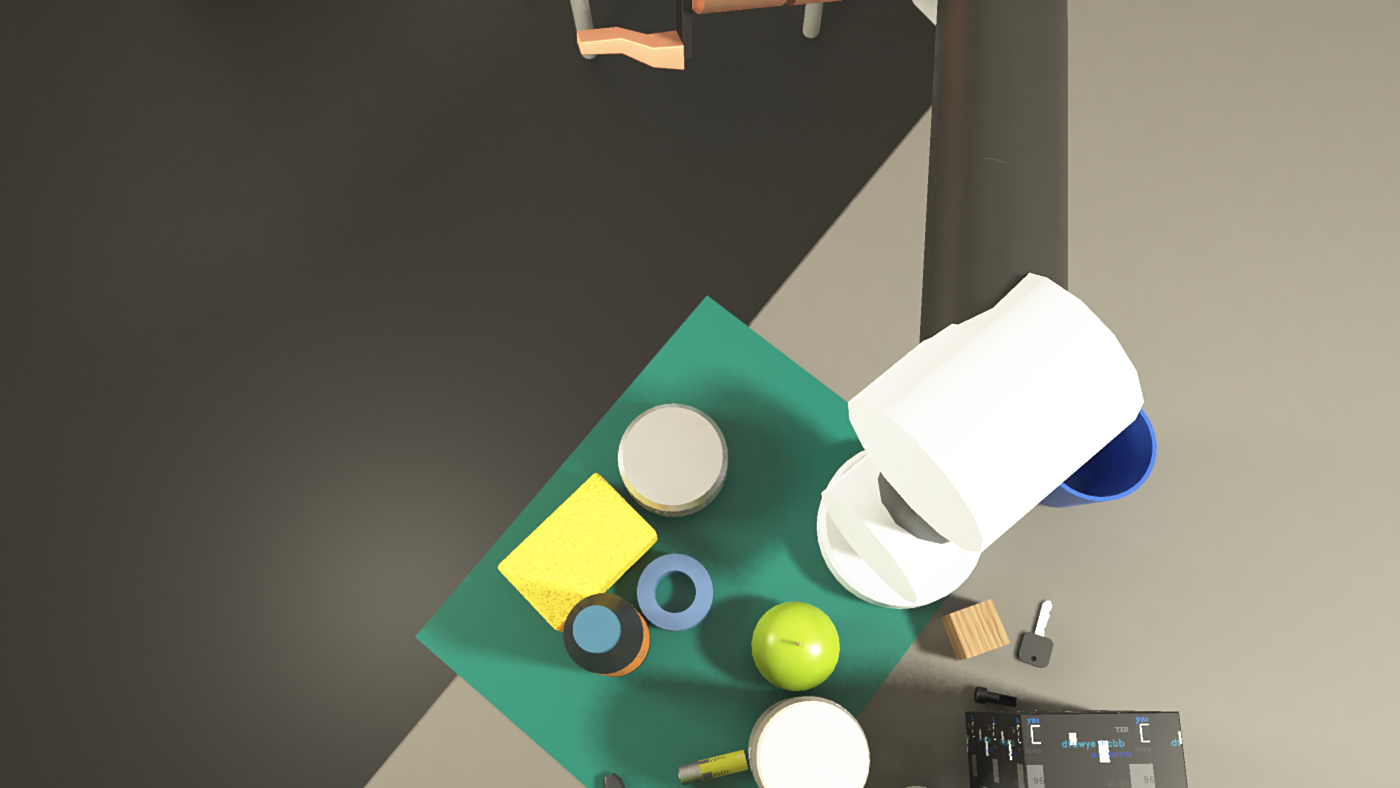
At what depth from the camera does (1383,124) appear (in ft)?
3.228

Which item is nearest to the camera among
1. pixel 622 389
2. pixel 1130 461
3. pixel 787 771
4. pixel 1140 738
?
pixel 1140 738

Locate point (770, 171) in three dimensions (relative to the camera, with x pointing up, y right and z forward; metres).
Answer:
(0.367, 0.116, 1.894)

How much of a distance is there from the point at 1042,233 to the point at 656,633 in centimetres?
45.9

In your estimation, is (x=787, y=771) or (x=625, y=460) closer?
(x=787, y=771)

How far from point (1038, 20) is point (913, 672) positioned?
486 millimetres

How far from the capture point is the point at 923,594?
744 millimetres

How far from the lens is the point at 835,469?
913mm

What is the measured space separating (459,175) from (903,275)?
1.135 meters

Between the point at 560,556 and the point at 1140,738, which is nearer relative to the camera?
the point at 1140,738

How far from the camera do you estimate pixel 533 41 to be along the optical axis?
1965 millimetres

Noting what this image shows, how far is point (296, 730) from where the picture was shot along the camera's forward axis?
1.675 m

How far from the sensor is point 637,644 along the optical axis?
0.777 metres

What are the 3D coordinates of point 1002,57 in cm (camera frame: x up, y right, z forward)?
(17.6, 15.8, 60.0)

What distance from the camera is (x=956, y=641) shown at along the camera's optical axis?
856mm

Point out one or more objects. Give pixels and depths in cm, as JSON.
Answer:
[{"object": "bottle", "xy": [606, 635], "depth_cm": 73.9}, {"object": "cube", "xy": [975, 630], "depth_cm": 84.6}]

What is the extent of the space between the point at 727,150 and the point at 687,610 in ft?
3.888

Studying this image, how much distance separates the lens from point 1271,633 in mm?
875
